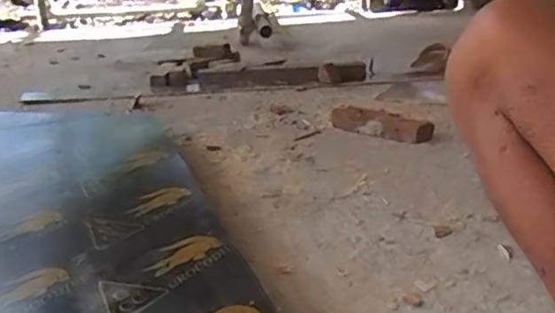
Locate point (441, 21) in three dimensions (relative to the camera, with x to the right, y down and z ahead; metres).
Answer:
(0.704, -0.577, 2.548)

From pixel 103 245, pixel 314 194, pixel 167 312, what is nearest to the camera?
pixel 167 312

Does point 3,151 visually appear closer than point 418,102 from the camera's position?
Yes

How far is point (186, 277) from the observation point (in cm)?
74.7

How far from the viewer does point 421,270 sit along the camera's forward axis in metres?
0.853

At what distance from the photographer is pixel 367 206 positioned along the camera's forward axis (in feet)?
3.446

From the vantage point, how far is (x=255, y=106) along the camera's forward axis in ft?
5.227

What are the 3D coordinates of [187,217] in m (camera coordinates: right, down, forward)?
(-0.135, 0.091, 0.890)

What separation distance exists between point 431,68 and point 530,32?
53.72 inches

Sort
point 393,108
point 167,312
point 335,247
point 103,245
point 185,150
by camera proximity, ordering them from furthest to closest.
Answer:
point 393,108
point 185,150
point 335,247
point 103,245
point 167,312

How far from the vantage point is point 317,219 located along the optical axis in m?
1.002

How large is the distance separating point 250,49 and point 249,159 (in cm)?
104.6

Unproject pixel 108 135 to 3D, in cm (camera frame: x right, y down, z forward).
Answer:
(-36.7, -4.5, 128.6)

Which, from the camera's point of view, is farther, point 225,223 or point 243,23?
point 243,23

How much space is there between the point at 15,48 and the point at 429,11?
1797mm

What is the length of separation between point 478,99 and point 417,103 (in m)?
1.053

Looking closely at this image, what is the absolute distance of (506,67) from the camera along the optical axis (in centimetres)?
50.3

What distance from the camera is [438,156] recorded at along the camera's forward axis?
49.46 inches

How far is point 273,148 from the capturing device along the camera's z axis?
130.4 cm

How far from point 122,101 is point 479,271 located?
3.622 feet

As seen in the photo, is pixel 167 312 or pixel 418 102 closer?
pixel 167 312

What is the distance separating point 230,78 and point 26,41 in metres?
1.157

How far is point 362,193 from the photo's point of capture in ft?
3.588
